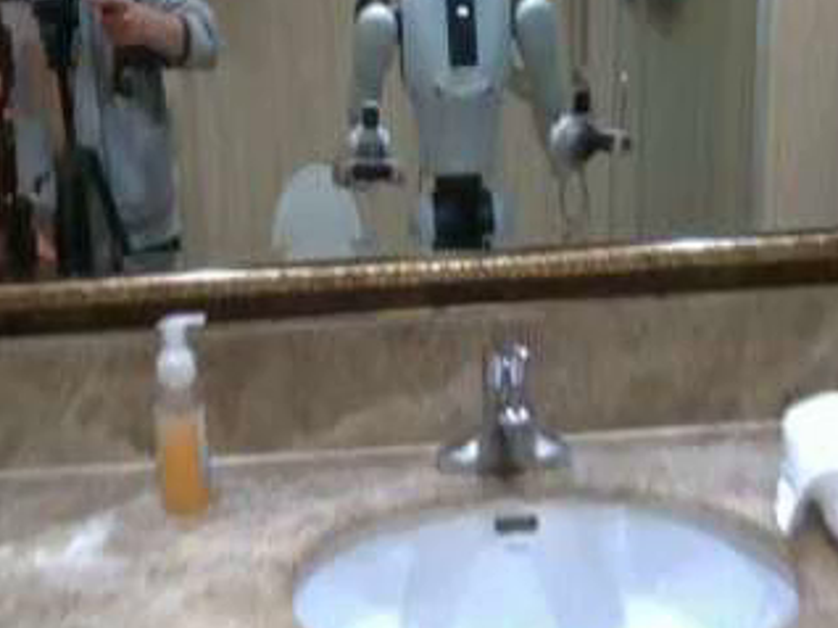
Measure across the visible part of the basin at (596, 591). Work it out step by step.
True span ≈ 43.2 cm
Edges: (293, 591), (797, 591)
Apparent span = 797 − 293 = 504 px
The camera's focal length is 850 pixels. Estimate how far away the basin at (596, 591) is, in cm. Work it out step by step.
Distance from the camera = focal length × true span ÷ apparent span = 850 × 43.2 ÷ 504 = 72.9 cm
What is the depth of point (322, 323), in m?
0.98
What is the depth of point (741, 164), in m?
2.61
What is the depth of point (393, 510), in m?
0.89
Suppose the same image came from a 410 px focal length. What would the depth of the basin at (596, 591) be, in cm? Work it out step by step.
Distance from the camera = focal length × true span ÷ apparent span = 410 × 43.2 ÷ 504 = 35.1 cm
